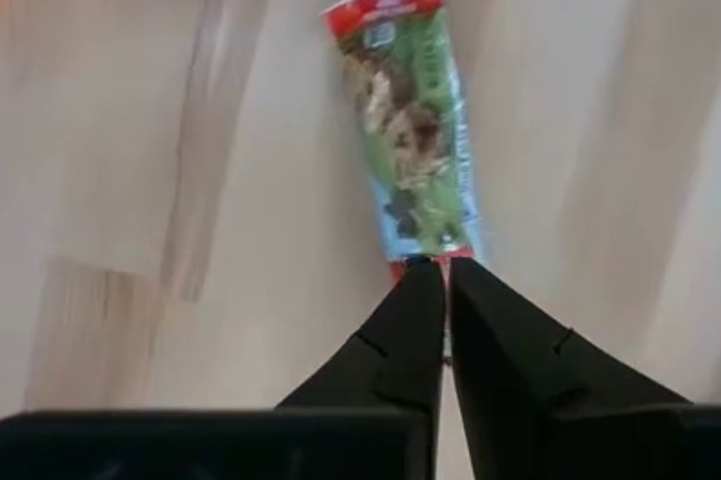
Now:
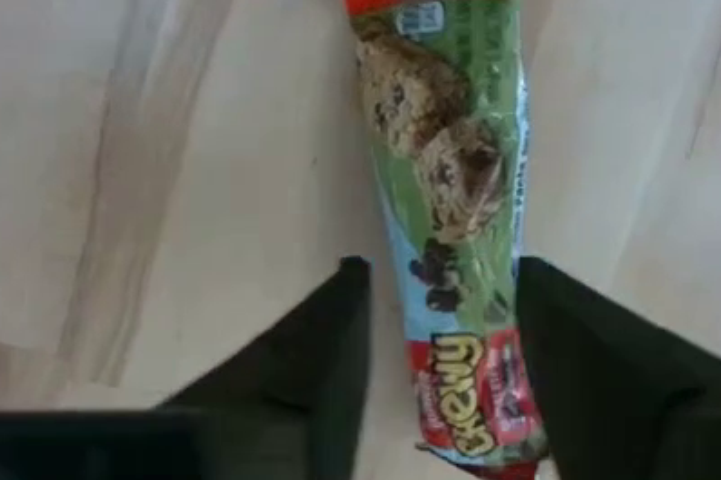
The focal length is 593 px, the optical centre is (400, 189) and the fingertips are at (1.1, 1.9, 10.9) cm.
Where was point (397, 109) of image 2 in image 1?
[369, 99]
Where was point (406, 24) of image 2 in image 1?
[371, 40]
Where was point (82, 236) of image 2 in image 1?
[172, 200]
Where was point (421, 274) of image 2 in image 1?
[392, 213]
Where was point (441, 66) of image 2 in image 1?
[394, 66]
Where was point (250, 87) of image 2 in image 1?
[274, 92]
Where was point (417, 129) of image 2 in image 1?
[384, 111]
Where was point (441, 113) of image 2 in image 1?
[398, 99]
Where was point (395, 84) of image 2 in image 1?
[367, 81]
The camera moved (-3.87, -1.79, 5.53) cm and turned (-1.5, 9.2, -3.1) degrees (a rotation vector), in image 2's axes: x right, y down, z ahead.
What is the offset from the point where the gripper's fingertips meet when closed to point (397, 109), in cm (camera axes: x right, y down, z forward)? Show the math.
Same point in image 1: (369, 99)
Lens distortion: small
Without the rotation = (369, 99) rotated by (1.5, -9.2, 3.1) degrees = (277, 77)
Disparity in x = 277 - 397 = -120 px
Pixels from centre = 277 - 400 = -123 px
Depth = (focal length × move right - pixels from centre × move ahead) / disparity = (593 × (-3.87) - (-123) × 5.53) / (-120) = (-2294.91 - (-680.19)) / (-120) = -1614.72 / (-120) = 13.5 cm
Right of the camera = (x - centre x) × depth / focal length = (397 - 400) × 13.5 / 593 = -0.1 cm
Down from the camera = (y - centre y) × depth / focal length = (109 - 189) × 13.5 / 593 = -1.8 cm
Offset = (right, down, depth) - fingertips = (-0.1, -1.8, 13.5) - (1.1, 1.9, 10.9) = (-1.2, -3.7, 2.6) cm
Would the fingertips close on that exact spot? no
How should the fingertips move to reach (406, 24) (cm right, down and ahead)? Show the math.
Same point in image 1: (371, 40)
Lens distortion: small
Without the rotation = (371, 40) rotated by (1.5, -9.2, 3.1) degrees = (282, 16)
Disparity in x = 282 - 406 = -124 px
Pixels from centre = 282 - 400 = -118 px
Depth = (focal length × move right - pixels from centre × move ahead) / disparity = (593 × (-3.87) - (-118) × 5.53) / (-124) = (-2294.91 - (-652.54)) / (-124) = -1642.37 / (-124) = 13.2 cm
Right of the camera = (x - centre x) × depth / focal length = (406 - 400) × 13.2 / 593 = 0.1 cm
Down from the camera = (y - centre y) × depth / focal length = (24 - 189) × 13.2 / 593 = -3.7 cm
Offset = (right, down, depth) - fingertips = (0.1, -3.7, 13.2) - (1.1, 1.9, 10.9) = (-1.0, -5.6, 2.3) cm
Would the fingertips close on that exact spot? no
